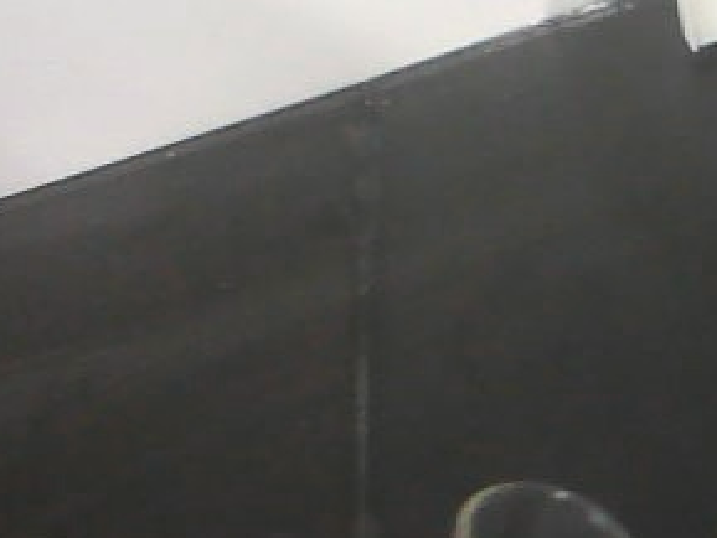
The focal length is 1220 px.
Does the camera see the point at column 668, row 420 at a greater distance than the point at column 589, row 6? Yes or no? No.
Does the camera see the point at column 155, row 182 at a greater distance than the point at column 576, row 145? Yes or no? Yes.
Does the camera see the point at column 360, row 311 at a greater distance than the point at column 586, row 343? Yes or no? Yes.
What's the range from the camera to the point at column 348, row 182 (m)? Approximately 0.548 meters.
So how far is the point at column 348, row 182 from the point at column 589, row 6 (m)? Approximately 0.154 meters.
How far is the point at column 586, row 343 located from the point at column 668, row 420 (m)? Approximately 0.049 meters.
